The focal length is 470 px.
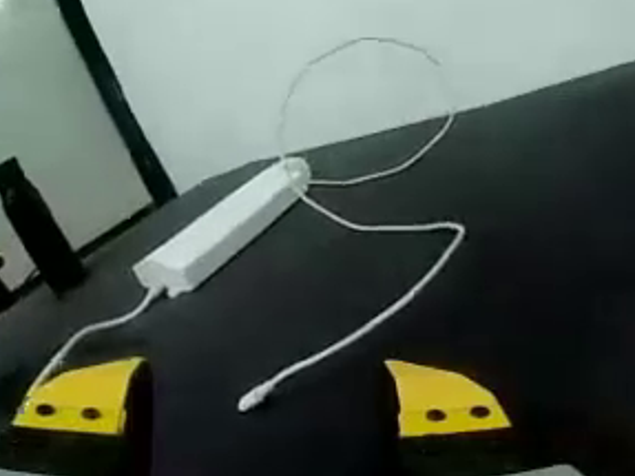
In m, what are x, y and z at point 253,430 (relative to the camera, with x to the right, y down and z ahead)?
(-0.030, 0.100, 0.225)

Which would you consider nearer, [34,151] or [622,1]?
[622,1]

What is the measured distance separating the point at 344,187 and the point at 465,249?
0.26 m

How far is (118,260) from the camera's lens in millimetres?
663

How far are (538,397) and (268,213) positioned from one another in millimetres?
382

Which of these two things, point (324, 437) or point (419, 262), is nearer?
point (324, 437)

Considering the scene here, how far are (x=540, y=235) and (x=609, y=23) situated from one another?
323 millimetres

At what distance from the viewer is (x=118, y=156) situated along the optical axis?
1.07 meters

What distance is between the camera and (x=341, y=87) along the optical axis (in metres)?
0.67

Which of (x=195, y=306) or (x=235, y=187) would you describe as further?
(x=235, y=187)

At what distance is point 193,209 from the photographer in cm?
75.8

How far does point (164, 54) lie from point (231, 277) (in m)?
0.63

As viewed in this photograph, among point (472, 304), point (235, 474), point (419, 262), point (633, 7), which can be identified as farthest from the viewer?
point (633, 7)

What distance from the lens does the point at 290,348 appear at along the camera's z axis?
0.28 metres

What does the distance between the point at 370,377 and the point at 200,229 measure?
1.042 feet

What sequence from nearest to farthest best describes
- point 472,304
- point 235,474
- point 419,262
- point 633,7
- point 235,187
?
point 235,474, point 472,304, point 419,262, point 633,7, point 235,187

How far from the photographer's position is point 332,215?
1.498 feet

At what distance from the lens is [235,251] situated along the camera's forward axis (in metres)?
0.47

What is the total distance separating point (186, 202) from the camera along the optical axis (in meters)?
0.85

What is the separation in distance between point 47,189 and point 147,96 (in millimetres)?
324

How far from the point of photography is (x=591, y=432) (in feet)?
0.44

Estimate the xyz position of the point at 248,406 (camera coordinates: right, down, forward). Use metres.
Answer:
(-0.035, 0.092, 0.239)

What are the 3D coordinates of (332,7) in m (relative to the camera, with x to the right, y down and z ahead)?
(0.026, -0.315, 0.589)
